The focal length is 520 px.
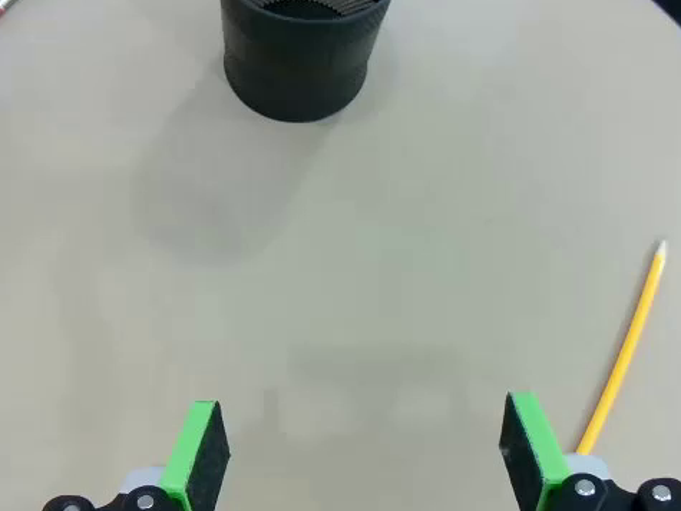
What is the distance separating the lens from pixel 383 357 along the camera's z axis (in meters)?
0.27

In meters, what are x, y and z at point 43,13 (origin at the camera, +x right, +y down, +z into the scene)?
(-0.192, -0.156, 0.274)

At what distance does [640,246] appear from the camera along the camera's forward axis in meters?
0.30

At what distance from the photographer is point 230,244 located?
26.7cm

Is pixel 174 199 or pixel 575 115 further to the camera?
pixel 575 115

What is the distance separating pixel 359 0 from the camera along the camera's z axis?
26.0cm

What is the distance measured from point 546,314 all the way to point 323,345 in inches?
5.06

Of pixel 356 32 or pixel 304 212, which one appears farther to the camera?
pixel 304 212

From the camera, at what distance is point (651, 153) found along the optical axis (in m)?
0.31

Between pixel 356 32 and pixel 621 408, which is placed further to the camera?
pixel 621 408

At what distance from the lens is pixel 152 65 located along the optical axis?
0.28 meters

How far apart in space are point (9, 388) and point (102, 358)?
0.06m

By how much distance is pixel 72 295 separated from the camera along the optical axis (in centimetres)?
25.2

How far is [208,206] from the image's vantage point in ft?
0.88

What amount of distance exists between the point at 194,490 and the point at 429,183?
0.22 m

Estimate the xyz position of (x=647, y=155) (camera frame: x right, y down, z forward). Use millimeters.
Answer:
(209, -69, 310)

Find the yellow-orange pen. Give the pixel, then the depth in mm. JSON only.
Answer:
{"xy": [627, 345], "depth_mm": 280}

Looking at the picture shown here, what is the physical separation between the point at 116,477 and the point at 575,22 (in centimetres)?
40.8
